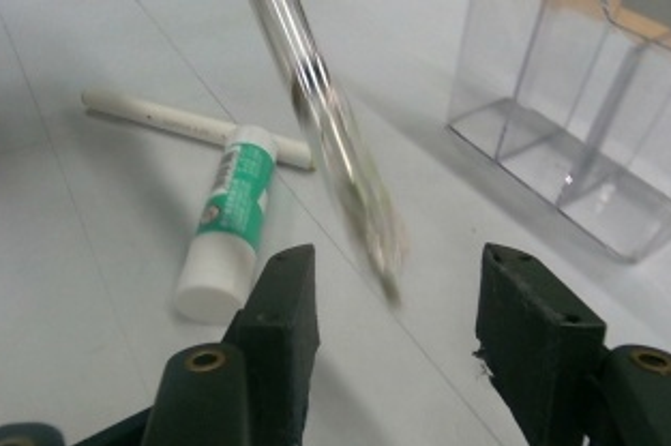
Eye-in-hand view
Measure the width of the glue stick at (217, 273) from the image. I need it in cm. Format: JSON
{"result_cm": 2.3}
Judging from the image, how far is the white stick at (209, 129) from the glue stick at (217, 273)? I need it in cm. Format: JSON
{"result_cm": 11.5}
